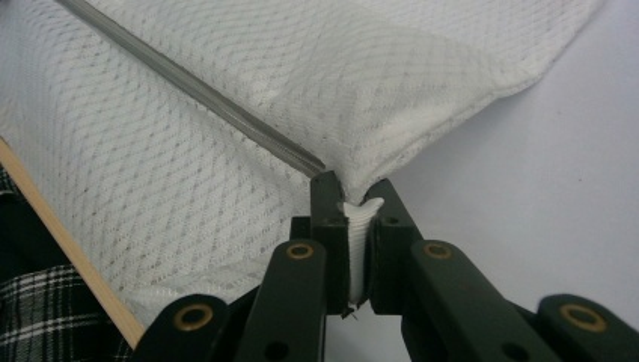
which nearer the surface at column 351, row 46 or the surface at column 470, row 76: The surface at column 470, row 76.
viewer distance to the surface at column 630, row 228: 13.0 cm.
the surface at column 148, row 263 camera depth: 13.1 cm.
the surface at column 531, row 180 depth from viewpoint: 14.5 cm.
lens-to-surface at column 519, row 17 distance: 18.4 cm.
